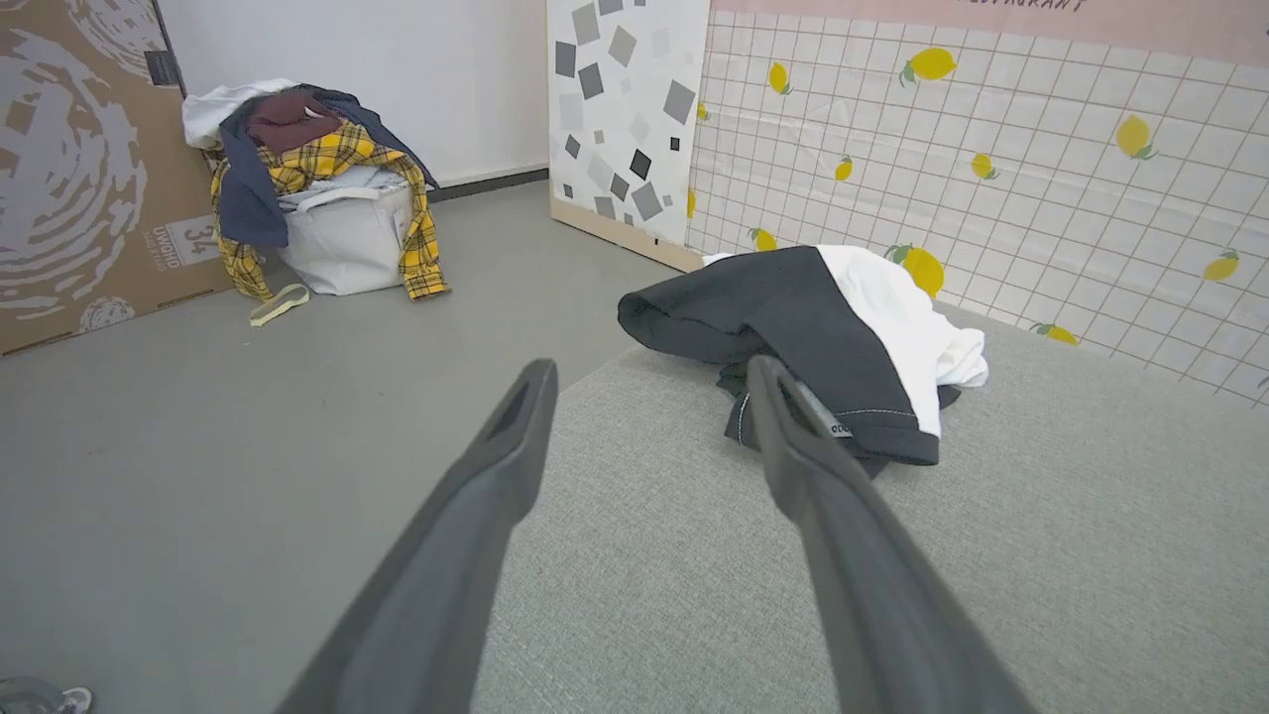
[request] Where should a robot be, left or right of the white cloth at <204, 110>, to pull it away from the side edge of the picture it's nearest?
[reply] right
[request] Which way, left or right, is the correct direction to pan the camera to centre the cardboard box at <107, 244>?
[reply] left
